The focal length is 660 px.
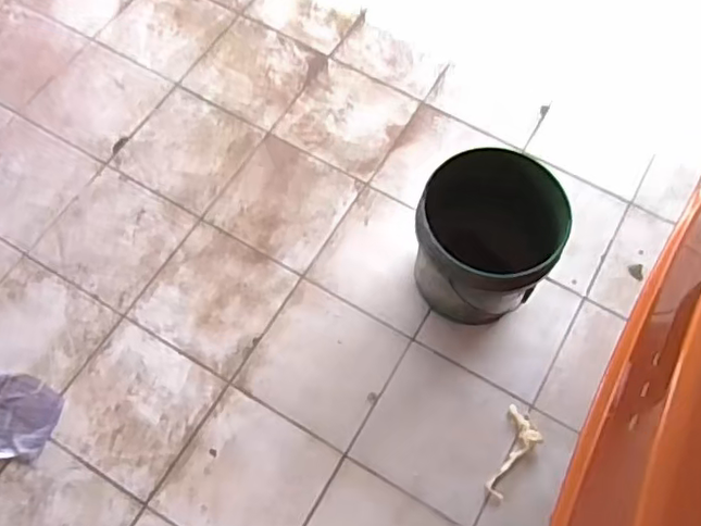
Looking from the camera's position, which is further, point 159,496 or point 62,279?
point 62,279

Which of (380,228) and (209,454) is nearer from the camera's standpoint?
(209,454)

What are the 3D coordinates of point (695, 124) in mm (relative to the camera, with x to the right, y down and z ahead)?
(913, -367, 1747)

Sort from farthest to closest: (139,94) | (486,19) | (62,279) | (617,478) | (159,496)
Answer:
(486,19), (139,94), (62,279), (159,496), (617,478)

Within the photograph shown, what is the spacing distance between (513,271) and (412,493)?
1.648 feet

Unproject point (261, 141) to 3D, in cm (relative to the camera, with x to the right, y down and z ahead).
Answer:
(-23.1, -31.4, 171.0)

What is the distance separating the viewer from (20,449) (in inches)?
54.46

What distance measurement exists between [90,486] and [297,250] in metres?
0.68

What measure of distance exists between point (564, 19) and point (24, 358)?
1.73m

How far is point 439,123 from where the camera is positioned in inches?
68.04

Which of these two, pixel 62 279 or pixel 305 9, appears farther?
pixel 305 9

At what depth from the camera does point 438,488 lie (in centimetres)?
136.0

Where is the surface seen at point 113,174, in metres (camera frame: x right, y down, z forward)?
(-0.602, -0.225, 1.673)

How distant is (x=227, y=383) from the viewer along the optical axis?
4.778ft

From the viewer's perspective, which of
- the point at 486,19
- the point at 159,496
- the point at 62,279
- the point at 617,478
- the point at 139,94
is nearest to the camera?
the point at 617,478

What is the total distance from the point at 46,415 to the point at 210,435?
1.176ft

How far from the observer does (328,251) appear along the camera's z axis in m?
1.59

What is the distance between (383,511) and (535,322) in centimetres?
54.7

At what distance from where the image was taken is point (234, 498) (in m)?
1.36

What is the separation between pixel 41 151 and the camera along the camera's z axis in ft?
5.52

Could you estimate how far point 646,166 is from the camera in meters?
1.70

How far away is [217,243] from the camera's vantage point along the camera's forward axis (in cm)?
160.6

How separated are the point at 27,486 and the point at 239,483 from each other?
43.6 centimetres
